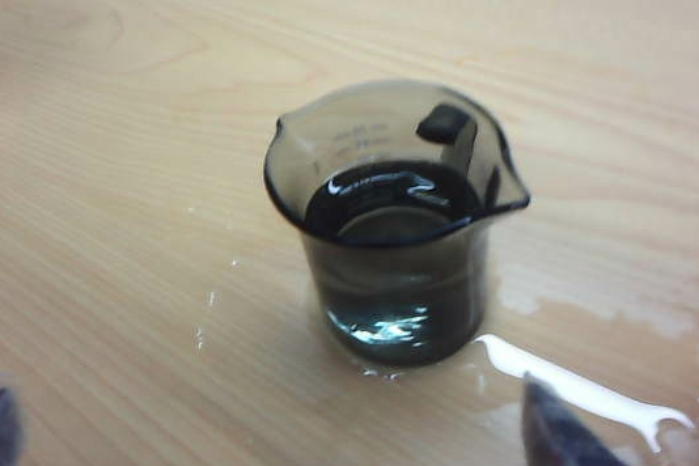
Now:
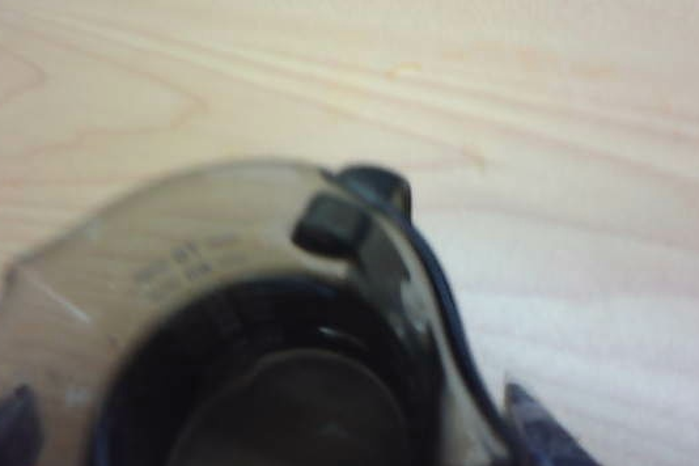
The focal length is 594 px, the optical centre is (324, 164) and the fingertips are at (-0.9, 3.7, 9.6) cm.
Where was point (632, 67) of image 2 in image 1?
[628, 71]
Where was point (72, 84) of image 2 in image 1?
[228, 51]
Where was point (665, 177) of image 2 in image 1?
[636, 137]
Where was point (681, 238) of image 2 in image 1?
[638, 171]
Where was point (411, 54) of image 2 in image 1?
[474, 50]
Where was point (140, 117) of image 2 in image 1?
[278, 76]
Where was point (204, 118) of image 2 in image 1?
[324, 80]
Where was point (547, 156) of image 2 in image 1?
[560, 120]
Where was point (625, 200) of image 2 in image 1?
[607, 148]
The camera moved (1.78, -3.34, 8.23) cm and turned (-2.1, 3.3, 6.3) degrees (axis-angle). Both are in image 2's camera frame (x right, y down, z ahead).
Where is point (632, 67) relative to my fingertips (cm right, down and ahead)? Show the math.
In image 1: (628, 71)
Lens distortion: small
Corrected for the turn = (628, 71) rotated by (2.1, -3.3, -6.3) degrees = (575, 21)
Disparity in x = 575 − 632 = -57 px
Pixels from centre = 575 − 324 = 251 px
Depth = (focal length × move right − pixels from centre × move ahead) / disparity = (594 × 1.78 − 251 × 8.23) / (-57) = (1057.32 − 2065.73) / (-57) = -1008.41 / (-57) = 17.7 cm
Right of the camera = (x − centre x) × depth / focal length = (632 − 324) × 17.7 / 594 = 9.2 cm
Down from the camera = (y − centre y) × depth / focal length = (67 − 164) × 17.7 / 594 = -2.9 cm
From the fingertips = (right, down, depth) − fingertips = (9.2, -2.9, 17.7) − (-0.9, 3.7, 9.6) = (10.1, -6.6, 8.1) cm
Is that point where the fingertips would close? no
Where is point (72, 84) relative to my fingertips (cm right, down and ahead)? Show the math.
In image 1: (228, 51)
Lens distortion: small
Corrected for the turn = (228, 51) rotated by (2.1, -3.3, -6.3) degrees = (178, 40)
Disparity in x = 178 − 72 = 106 px
Pixels from centre = 178 − 324 = -146 px
Depth = (focal length × move right − pixels from centre × move ahead) / disparity = (594 × 1.78 − (-146) × 8.23) / 106 = (1057.32 − (-1201.58)) / 106 = 2258.9 / 106 = 21.3 cm
Right of the camera = (x − centre x) × depth / focal length = (72 − 324) × 21.3 / 594 = -9.0 cm
Down from the camera = (y − centre y) × depth / focal length = (84 − 164) × 21.3 / 594 = -2.9 cm
From the fingertips = (right, down, depth) − fingertips = (-9.0, -2.9, 21.3) − (-0.9, 3.7, 9.6) = (-8.1, -6.6, 11.7) cm
Is that point where the fingertips would close? no
